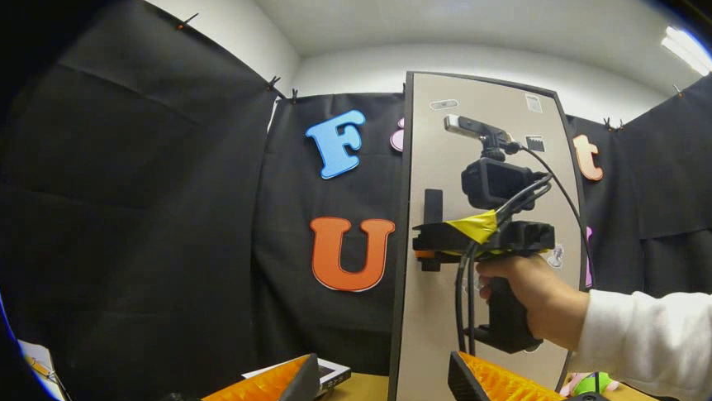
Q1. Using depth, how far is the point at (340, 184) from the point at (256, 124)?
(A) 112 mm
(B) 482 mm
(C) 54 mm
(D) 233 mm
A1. (B)

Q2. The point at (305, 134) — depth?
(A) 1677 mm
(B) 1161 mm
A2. (B)

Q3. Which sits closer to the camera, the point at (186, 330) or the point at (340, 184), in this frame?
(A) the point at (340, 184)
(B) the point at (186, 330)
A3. (B)

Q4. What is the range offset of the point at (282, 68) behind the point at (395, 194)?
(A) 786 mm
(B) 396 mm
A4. (A)

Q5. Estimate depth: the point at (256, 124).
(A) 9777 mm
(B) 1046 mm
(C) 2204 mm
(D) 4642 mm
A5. (B)

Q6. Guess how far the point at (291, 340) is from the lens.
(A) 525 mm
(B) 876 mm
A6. (B)

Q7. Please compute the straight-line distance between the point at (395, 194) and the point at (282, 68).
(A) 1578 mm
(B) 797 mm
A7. (A)

